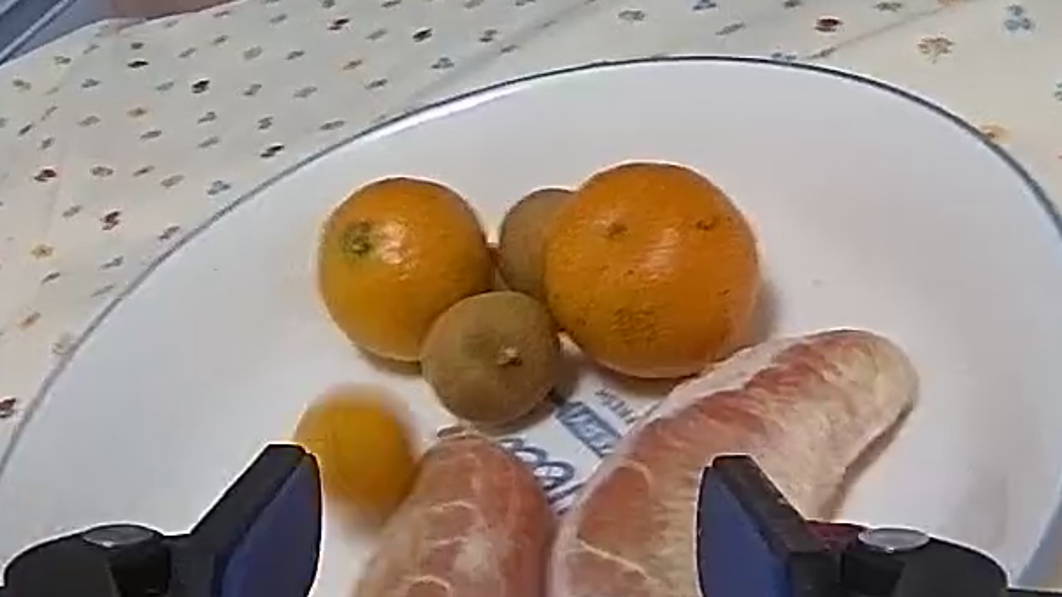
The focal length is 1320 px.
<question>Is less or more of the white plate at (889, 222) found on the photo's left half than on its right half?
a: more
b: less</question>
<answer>b</answer>
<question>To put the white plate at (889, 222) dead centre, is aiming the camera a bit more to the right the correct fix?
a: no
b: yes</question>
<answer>b</answer>
